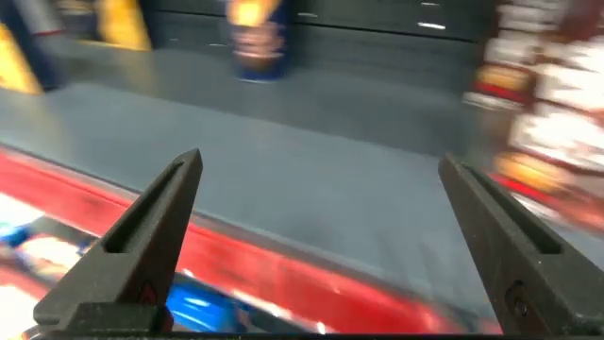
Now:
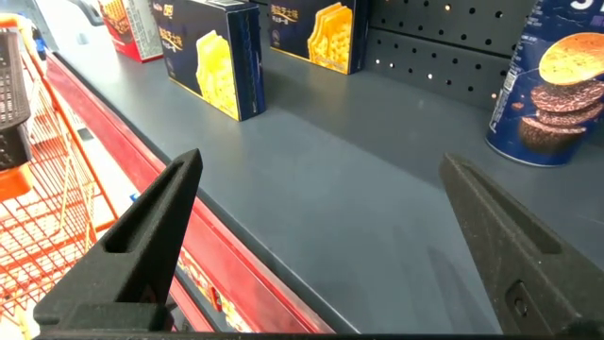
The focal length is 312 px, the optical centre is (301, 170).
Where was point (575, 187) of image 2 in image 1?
[292, 93]
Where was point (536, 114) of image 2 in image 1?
[253, 48]
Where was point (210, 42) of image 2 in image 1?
out of view
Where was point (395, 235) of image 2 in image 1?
[152, 144]
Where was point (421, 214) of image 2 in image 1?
[176, 128]
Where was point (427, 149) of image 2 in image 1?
[197, 91]
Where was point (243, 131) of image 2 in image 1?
[37, 108]
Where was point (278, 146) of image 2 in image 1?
[70, 112]
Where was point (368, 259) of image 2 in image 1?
[127, 160]
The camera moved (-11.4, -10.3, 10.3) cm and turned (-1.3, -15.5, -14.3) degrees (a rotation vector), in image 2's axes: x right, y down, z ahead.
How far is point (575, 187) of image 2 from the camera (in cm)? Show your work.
In image 1: (292, 93)
Lens distortion: small
Corrected for the turn = (292, 93) rotated by (1.3, 15.5, 14.3) degrees = (399, 93)
Shift in x = 399 - 575 = -176 px
Pixels from centre = 399 - 301 = 98 px
Depth = (focal length · move right - pixels from centre · move ahead) / shift = (312 · (-11.4) - 98 · 10.3) / (-176) = (-3556.8 - 1009.4) / (-176) = -4566.2 / (-176) = 25.9 cm
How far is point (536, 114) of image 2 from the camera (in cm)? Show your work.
In image 1: (253, 48)
Lens distortion: small
Corrected for the turn = (253, 48) rotated by (1.3, 15.5, 14.3) degrees = (370, 41)
Shift in x = 370 - 536 = -166 px
Pixels from centre = 370 - 301 = 69 px
Depth = (focal length · move right - pixels from centre · move ahead) / shift = (312 · (-11.4) - 69 · 10.3) / (-166) = (-3556.8 - 710.7) / (-166) = -4267.5 / (-166) = 25.7 cm
